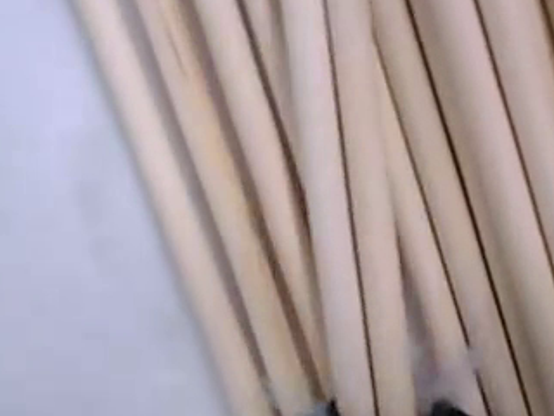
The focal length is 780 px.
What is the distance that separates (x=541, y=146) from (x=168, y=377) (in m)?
0.069

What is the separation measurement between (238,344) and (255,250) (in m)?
0.015

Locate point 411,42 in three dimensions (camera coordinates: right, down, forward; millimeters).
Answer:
(19, -24, 113)

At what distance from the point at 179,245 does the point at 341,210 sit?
0.086ft

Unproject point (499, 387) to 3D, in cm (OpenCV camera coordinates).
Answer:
(3.4, 2.8, 11.7)

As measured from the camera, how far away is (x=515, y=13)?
10.9cm

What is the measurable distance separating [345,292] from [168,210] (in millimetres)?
30

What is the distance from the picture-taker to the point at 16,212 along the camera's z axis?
13.2 cm

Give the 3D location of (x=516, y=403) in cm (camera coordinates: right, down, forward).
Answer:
(3.7, 3.0, 11.7)

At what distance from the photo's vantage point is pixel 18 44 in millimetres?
129

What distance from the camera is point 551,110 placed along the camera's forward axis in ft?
0.362

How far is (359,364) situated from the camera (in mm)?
116

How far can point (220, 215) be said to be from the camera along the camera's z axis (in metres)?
0.122

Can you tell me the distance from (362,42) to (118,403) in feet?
0.229

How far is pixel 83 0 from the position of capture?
0.122 m

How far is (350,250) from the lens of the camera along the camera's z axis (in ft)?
0.384

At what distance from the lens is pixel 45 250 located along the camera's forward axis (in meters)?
0.132
